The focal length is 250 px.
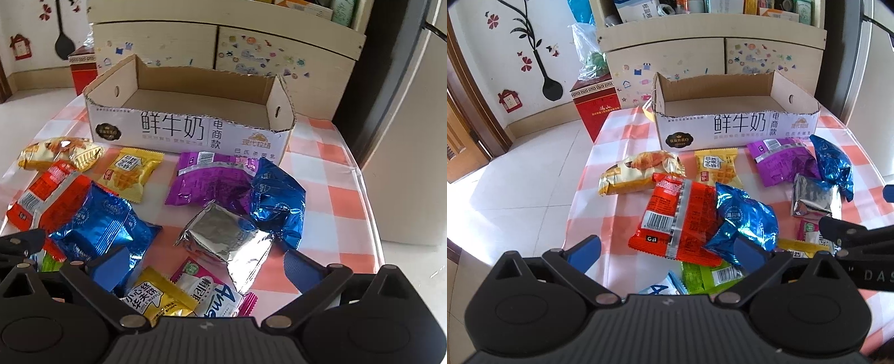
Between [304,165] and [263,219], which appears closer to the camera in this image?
[263,219]

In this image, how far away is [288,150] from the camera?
15.36 inches

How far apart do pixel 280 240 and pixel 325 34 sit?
36.7cm

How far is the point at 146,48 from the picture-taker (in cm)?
42.3

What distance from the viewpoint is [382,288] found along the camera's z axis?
0.225 feet

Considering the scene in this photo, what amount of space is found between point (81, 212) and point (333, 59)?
467mm

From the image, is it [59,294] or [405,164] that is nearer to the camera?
[59,294]

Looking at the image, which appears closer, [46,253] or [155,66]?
[46,253]

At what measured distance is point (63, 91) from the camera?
0.976m

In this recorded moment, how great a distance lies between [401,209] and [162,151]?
57.6 centimetres

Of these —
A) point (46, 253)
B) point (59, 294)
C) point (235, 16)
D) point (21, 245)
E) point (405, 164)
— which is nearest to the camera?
point (59, 294)

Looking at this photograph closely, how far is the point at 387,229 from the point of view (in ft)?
1.884

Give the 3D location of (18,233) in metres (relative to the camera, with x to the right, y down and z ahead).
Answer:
(-0.133, 0.032, 0.118)

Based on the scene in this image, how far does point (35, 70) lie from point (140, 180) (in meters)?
1.237

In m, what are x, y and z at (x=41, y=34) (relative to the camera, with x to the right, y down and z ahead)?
(-0.853, -0.724, 0.780)

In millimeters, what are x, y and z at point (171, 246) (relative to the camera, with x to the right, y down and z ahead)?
(-54, 68, 251)

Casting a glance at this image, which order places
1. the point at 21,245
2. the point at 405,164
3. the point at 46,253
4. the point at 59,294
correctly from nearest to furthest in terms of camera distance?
the point at 59,294 < the point at 21,245 < the point at 46,253 < the point at 405,164

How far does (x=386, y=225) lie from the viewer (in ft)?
1.842

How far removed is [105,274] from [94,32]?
510mm

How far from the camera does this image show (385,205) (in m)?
0.505

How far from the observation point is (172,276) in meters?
0.224

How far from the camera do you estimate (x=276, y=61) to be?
418 millimetres

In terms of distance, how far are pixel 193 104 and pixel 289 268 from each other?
0.383 meters
